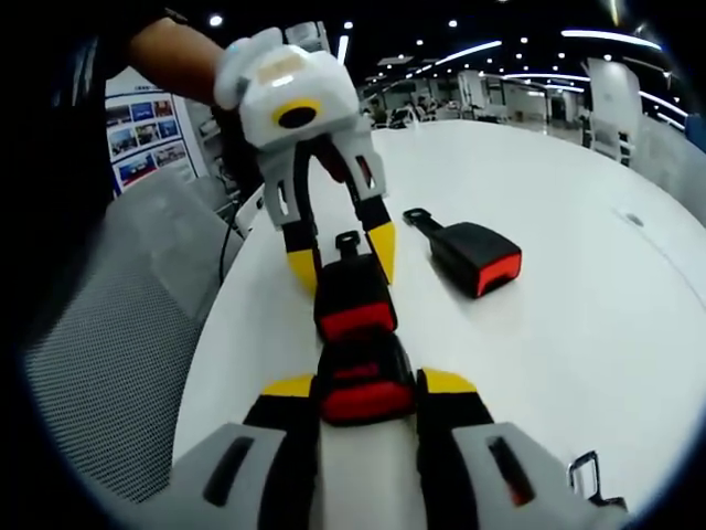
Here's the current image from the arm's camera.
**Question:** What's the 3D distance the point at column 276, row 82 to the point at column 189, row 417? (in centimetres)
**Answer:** About 23.1 cm.

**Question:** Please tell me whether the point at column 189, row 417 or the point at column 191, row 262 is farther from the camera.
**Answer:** The point at column 191, row 262.

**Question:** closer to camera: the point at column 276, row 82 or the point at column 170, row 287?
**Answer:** The point at column 276, row 82.

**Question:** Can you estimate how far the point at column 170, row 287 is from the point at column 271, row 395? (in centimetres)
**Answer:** About 21.3 cm.

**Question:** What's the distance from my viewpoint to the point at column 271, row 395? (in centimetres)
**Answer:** About 8.1 cm.

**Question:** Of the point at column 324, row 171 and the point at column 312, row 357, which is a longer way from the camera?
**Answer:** The point at column 324, row 171.

